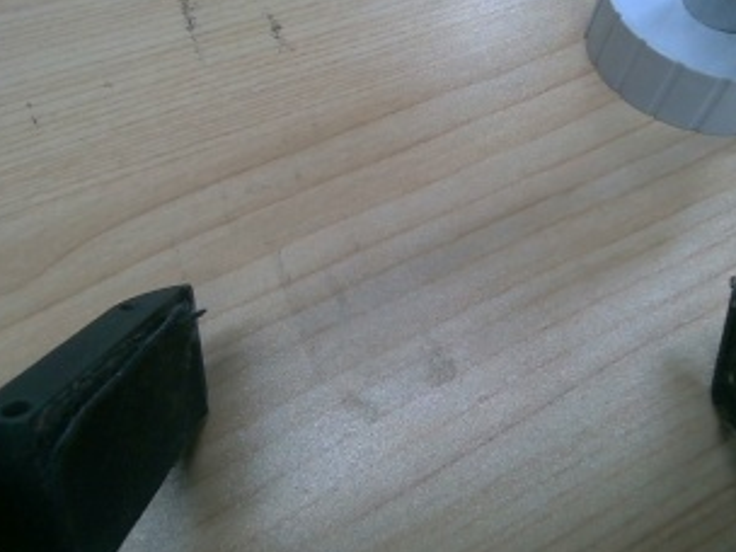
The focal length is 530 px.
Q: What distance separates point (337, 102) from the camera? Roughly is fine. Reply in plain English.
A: That's 5 inches.
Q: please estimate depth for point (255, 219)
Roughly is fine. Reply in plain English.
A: It's 4 inches away.
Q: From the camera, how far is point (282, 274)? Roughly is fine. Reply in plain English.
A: Looks like 4 inches.
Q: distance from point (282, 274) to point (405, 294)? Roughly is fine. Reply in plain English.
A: Just about 1 inch.
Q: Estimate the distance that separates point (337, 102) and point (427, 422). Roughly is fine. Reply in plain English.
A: Estimated: 3 inches.
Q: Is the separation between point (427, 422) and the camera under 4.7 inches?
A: yes
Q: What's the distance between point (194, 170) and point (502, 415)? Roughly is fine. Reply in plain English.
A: That's roughly 3 inches.
